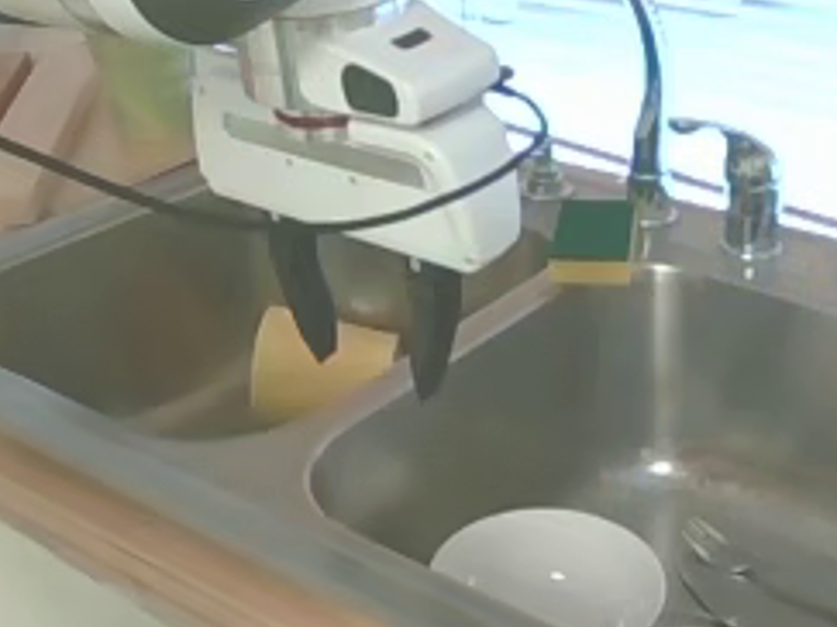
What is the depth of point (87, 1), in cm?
54.0
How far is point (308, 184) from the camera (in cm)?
69.5
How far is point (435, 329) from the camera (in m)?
0.70
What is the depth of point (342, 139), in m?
0.67
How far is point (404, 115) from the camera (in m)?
0.61
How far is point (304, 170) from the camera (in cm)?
69.2
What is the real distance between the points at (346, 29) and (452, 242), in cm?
11.1
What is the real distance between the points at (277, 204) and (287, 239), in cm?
2.6
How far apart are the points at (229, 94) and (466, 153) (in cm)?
15.5
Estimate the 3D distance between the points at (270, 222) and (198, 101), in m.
0.07
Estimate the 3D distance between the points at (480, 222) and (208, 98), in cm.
18.1
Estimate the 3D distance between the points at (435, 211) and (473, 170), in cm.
3.1
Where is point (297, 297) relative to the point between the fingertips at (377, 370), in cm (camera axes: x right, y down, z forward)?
-4.4, -4.1, -0.3
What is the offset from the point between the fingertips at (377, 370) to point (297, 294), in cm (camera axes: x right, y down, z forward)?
-4.3, -4.3, -0.4
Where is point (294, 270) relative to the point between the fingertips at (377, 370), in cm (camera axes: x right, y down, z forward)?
-4.4, -5.6, -1.2
